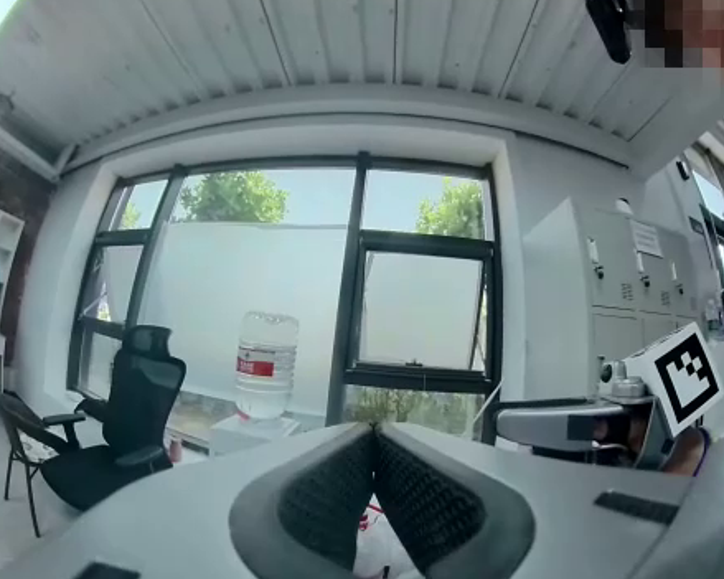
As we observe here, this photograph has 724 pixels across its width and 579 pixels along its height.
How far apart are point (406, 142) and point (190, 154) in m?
1.900

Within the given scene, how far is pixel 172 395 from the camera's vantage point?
109.3 centimetres

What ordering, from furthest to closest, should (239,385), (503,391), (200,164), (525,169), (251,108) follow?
1. (200,164)
2. (251,108)
3. (525,169)
4. (503,391)
5. (239,385)

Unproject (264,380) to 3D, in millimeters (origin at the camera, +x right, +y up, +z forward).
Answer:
(-393, -361, 930)

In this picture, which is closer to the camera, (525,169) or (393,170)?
(525,169)

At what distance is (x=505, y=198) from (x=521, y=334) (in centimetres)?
91.2

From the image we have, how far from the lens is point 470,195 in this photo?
179.6 centimetres

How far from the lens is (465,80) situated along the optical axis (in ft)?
4.559

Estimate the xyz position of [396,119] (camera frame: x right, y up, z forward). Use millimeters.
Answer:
(232, 1197, 1564)

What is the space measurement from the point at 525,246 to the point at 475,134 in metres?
0.899

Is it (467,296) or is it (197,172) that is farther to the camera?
(197,172)

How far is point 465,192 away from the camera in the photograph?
5.922 ft

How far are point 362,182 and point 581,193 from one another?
159.5 cm

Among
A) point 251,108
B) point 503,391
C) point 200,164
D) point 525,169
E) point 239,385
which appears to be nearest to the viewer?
point 239,385

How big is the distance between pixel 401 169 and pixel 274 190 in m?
1.036

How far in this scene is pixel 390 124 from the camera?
155.6 centimetres

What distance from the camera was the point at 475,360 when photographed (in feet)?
5.131

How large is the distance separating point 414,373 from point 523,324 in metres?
0.685

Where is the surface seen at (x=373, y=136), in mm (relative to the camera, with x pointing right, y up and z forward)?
(76, 1122, 1671)

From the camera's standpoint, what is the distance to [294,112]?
1.615 metres

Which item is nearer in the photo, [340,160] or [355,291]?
[355,291]

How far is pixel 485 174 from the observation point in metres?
1.746

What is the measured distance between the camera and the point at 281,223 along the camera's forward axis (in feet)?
6.062
